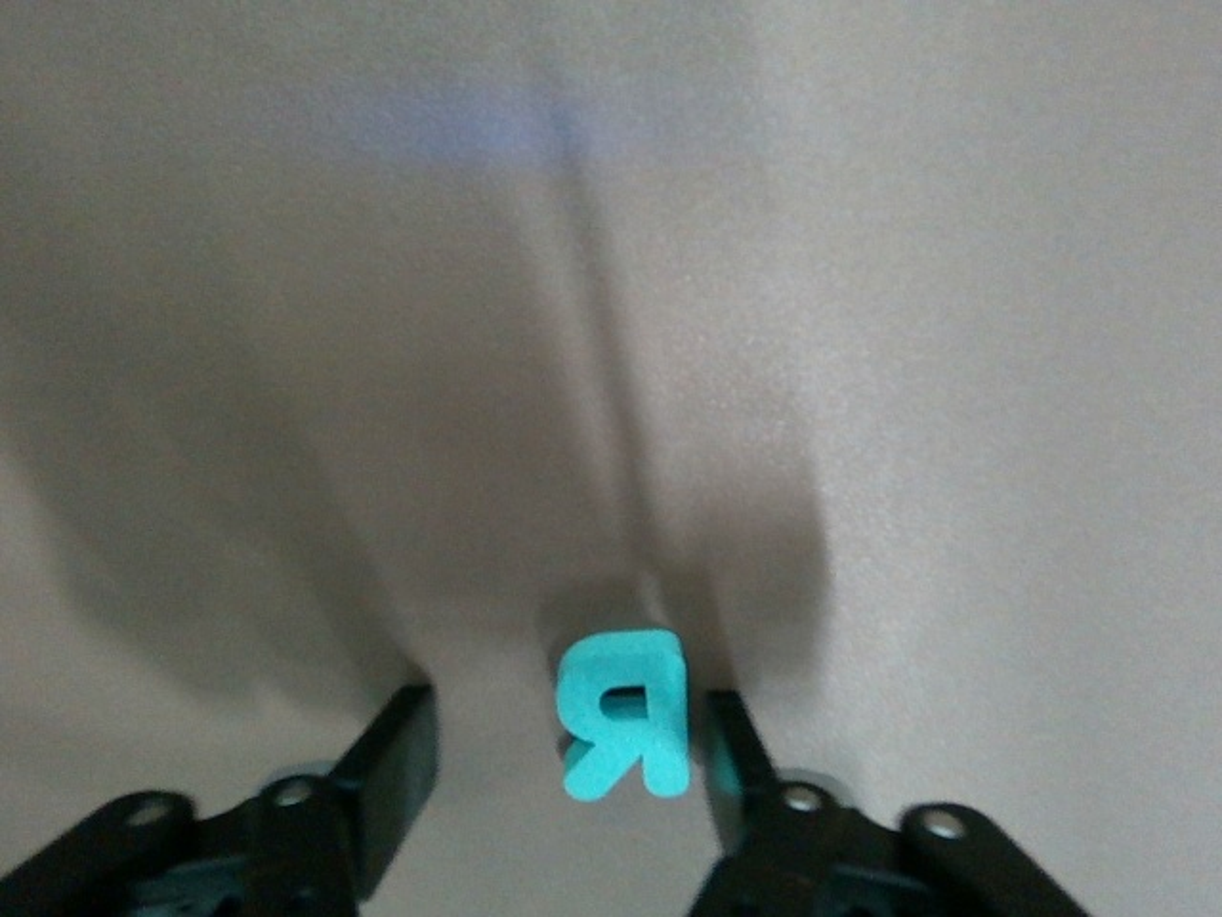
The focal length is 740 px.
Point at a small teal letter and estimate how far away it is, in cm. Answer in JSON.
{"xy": [621, 682], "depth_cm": 13.7}
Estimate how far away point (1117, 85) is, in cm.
11.4
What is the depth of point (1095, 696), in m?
0.15
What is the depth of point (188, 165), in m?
0.12
